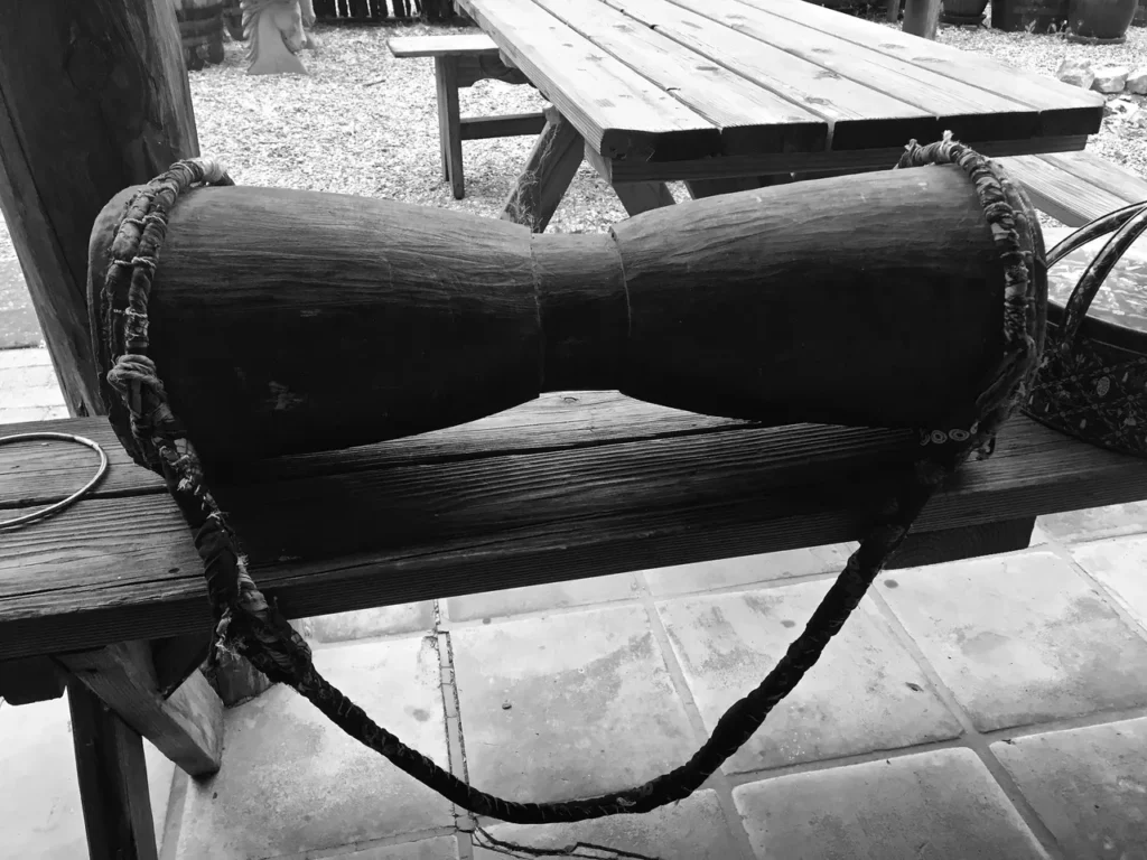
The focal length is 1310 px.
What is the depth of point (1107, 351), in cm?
99.9
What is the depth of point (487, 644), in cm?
145.5
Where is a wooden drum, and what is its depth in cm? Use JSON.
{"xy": [571, 311], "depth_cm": 91.9}
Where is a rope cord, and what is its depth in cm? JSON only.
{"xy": [295, 658], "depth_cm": 91.1}
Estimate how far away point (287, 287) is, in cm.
87.6
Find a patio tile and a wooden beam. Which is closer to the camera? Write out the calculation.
Patio tile: at (824, 698), depth ≈ 138.3 cm
Wooden beam: at (149, 709), depth ≈ 110.8 cm
Comparison: 110.8 < 138.3
Answer: wooden beam
